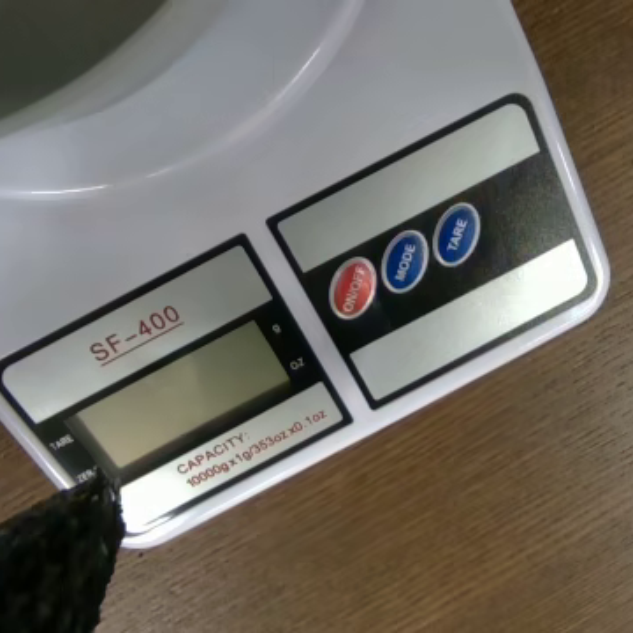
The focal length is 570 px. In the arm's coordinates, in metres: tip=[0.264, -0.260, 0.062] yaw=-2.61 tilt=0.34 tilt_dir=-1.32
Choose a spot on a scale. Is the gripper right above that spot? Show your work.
Scale: pixel (215, 269)
Going straight down, the gripper lands at: (374, 417)
Offset right in the picture ≈ -0.038 m
Offset up in the picture ≈ 0.038 m
Picture right, in the arm's axes = (cos(yaw), sin(yaw)) = (cos(-2.61), sin(-2.61)) = (-0.862, -0.507)
Picture up, in the arm's axes = (-sin(yaw), cos(yaw)) = (0.507, -0.862)
Move = offset right × picture right + offset up × picture up = -0.038 × (-0.862, -0.507) + 0.038 × (0.507, -0.862) = (0.052, -0.013) m
Goal = tip + move = (0.264, -0.260) + (0.052, -0.013) = (0.316, -0.273) m
Length of the move = √(0.052² + (-0.013)²) = 0.054 m
Lined up (within 0.02 m)? 0.054 ≥ 0.02, so no
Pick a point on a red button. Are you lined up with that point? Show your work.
Red button: pixel (356, 278)
Going straight down, the gripper lands at: (374, 417)
Offset right in the picture ≈ -0.005 m
Offset up in the picture ≈ 0.037 m
Picture right, in the arm's axes = (cos(yaw), sin(yaw)) = (cos(-2.61), sin(-2.61)) = (-0.862, -0.507)
Picture up, in the arm's axes = (-sin(yaw), cos(yaw)) = (0.507, -0.862)
Move = offset right × picture right + offset up × picture up = -0.005 × (-0.862, -0.507) + 0.037 × (0.507, -0.862) = (0.023, -0.029) m
Goal = tip + move = (0.264, -0.260) + (0.023, -0.029) = (0.287, -0.289) m
Length of the move = √(0.023² + (-0.029)²) = 0.037 m
Lined up (within 0.02 m)? 0.037 ≥ 0.02, so no
